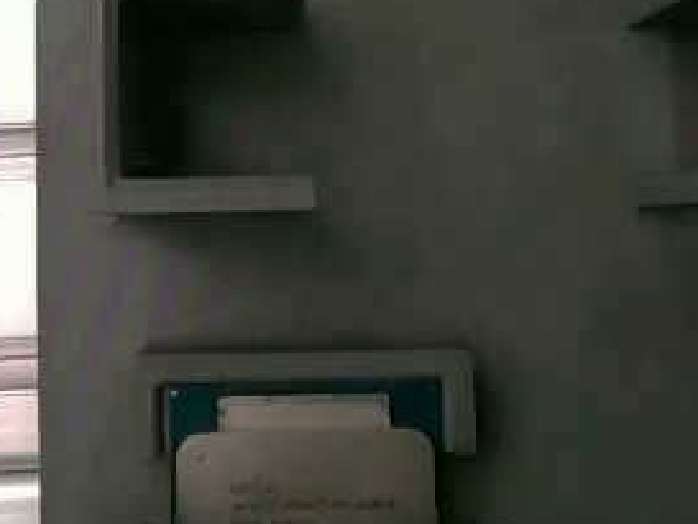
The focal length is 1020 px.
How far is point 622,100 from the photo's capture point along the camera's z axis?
18.8cm

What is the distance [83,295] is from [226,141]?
3.8 centimetres

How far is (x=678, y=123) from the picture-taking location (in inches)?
7.43

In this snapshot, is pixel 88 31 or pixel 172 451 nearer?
pixel 88 31

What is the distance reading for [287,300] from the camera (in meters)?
0.183

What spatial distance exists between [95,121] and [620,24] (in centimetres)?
10.0

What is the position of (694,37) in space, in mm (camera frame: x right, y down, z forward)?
(62, -41, 188)

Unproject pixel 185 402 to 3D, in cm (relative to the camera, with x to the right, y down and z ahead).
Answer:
(-2.7, 2.3, 17.0)

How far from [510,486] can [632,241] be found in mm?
49

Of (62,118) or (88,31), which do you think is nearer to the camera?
(88,31)

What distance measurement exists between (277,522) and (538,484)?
5.0 centimetres

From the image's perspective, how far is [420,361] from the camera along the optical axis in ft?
0.575

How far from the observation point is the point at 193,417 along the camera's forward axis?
170 millimetres

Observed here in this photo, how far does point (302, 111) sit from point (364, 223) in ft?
0.076

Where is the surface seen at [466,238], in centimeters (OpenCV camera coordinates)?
(2.1, -0.4, 18.6)

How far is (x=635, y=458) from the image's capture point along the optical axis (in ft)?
0.628

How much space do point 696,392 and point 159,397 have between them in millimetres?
97

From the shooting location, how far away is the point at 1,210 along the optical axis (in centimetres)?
18.3

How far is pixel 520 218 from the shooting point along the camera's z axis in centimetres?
18.7

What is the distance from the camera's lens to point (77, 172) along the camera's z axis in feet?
0.585
